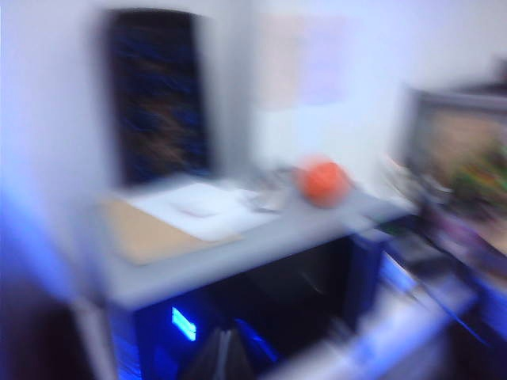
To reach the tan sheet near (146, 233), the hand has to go left.
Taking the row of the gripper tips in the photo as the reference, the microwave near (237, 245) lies above it.
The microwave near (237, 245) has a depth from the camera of 47 cm.
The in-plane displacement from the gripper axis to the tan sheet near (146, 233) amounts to 15 cm left and 21 cm down.
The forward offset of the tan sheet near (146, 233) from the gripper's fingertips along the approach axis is 34 cm.
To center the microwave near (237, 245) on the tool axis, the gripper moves 2 cm left and 21 cm down.
